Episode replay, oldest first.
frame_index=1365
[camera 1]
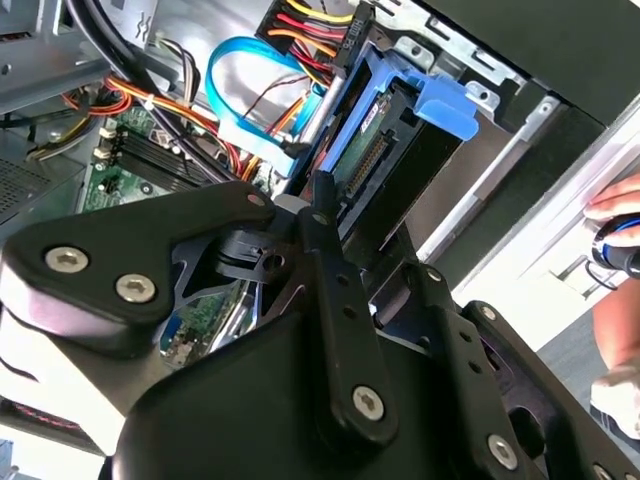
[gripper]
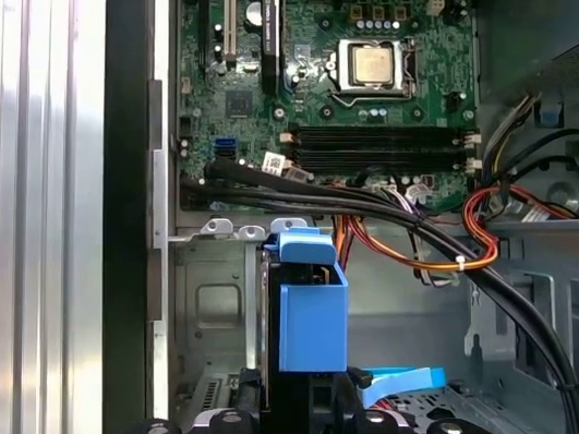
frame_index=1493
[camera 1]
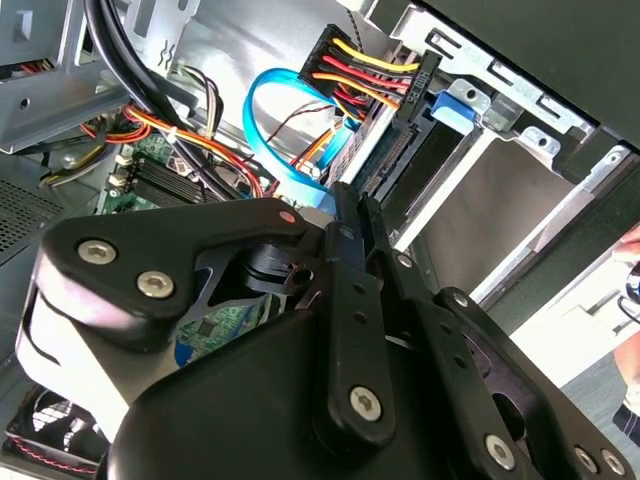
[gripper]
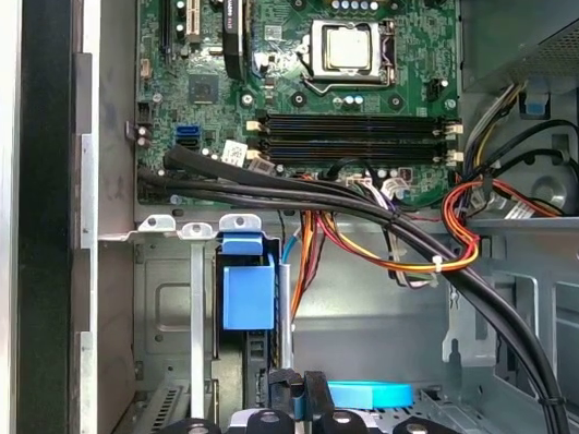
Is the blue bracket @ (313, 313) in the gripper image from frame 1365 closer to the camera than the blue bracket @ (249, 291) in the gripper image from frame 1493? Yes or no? yes
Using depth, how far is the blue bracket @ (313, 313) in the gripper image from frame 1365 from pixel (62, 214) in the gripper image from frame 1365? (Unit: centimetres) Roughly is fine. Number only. 30
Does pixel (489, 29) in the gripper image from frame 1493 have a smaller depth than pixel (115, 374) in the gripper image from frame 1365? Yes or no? no
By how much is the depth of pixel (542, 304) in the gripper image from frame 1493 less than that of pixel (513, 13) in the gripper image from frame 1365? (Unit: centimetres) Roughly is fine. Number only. 8
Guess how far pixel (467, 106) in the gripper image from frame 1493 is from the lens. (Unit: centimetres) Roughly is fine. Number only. 35
